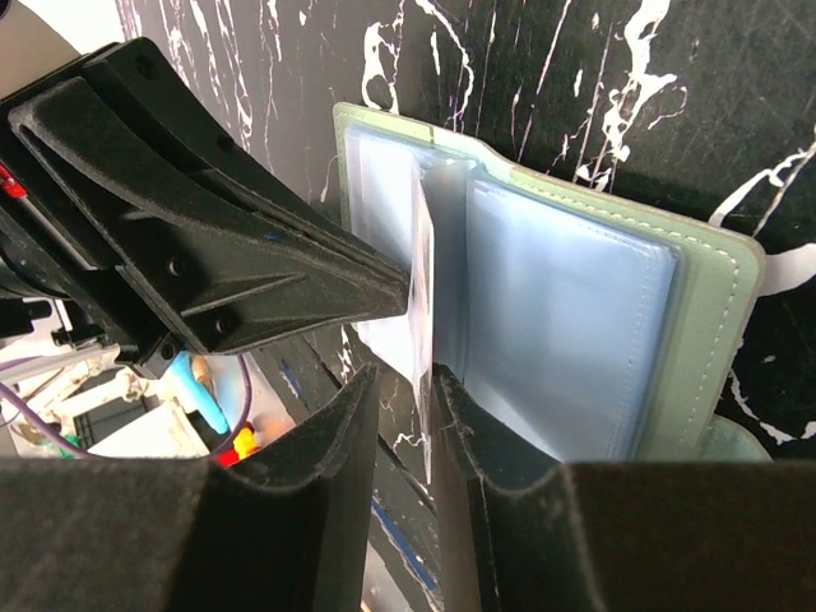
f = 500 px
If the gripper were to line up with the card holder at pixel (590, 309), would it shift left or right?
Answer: right
